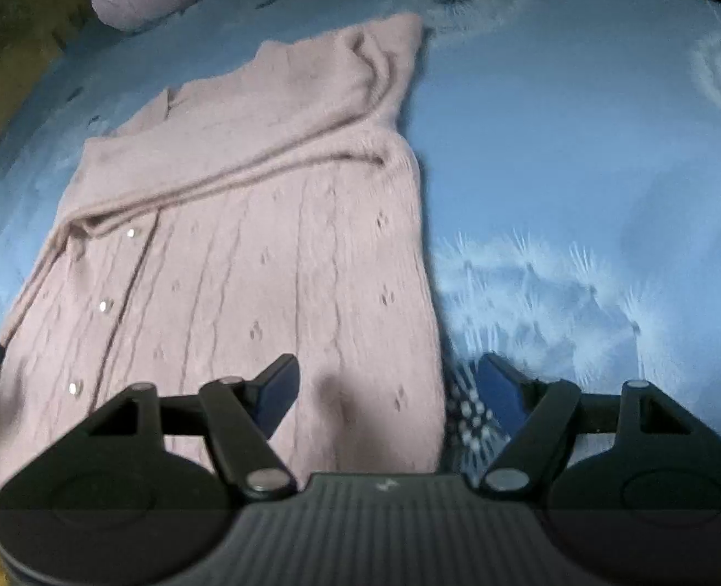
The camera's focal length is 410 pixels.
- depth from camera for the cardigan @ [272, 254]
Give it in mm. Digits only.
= 237
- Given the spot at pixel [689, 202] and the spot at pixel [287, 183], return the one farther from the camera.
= spot at pixel [287, 183]
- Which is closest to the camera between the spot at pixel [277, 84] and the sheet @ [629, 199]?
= sheet @ [629, 199]
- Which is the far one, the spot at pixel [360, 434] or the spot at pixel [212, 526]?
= spot at pixel [360, 434]
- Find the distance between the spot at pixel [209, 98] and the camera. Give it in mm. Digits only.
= 389
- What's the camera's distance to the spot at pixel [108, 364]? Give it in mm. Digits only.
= 235
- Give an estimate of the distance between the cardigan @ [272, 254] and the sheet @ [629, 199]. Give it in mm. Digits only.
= 205
